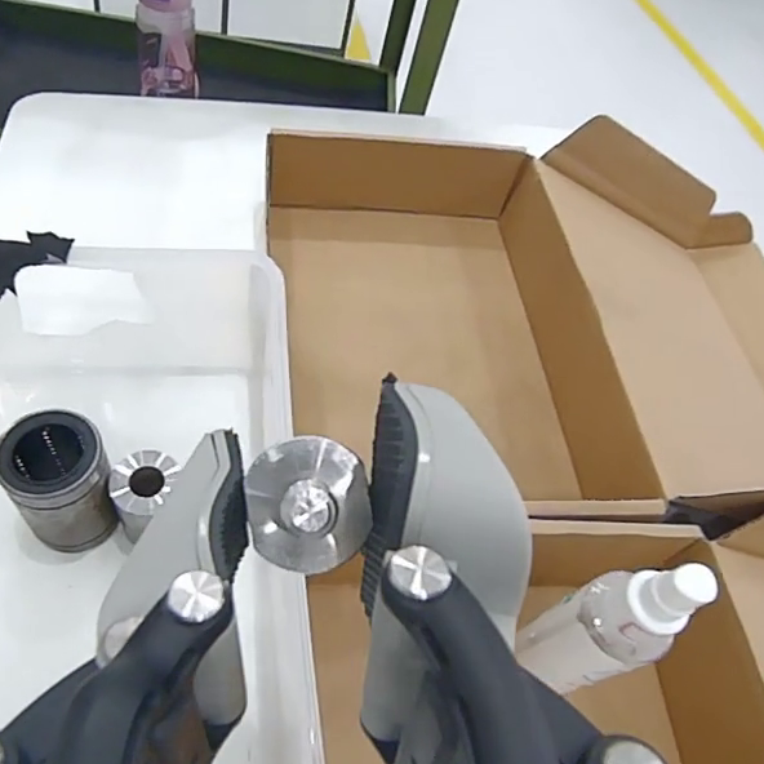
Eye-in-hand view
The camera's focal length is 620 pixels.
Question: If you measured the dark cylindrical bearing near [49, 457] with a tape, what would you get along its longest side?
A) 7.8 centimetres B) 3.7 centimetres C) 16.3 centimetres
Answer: A) 7.8 centimetres

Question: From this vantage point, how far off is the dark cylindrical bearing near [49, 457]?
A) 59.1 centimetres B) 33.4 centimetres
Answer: B) 33.4 centimetres

